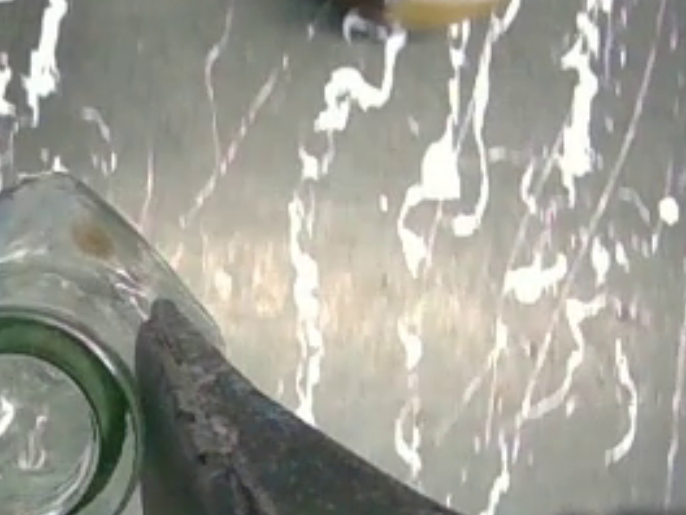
the surface at (263,58) observed depth = 40.5 centimeters
the surface at (307,305) to the surface at (372,209) dist = 4.1 centimeters
depth of the surface at (307,305) = 40.4 centimeters
the surface at (502,383) camera range = 41.8 centimeters
the surface at (385,271) camera distance = 41.1 centimeters
